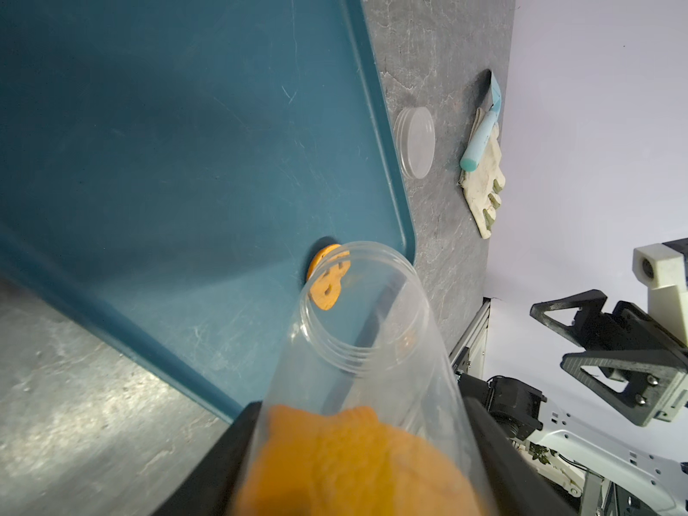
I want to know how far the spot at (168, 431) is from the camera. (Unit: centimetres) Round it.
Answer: 15
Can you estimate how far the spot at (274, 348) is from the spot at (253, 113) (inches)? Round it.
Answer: 5
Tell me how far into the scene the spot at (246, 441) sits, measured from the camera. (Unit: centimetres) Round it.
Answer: 8
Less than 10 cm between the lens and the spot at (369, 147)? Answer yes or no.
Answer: no
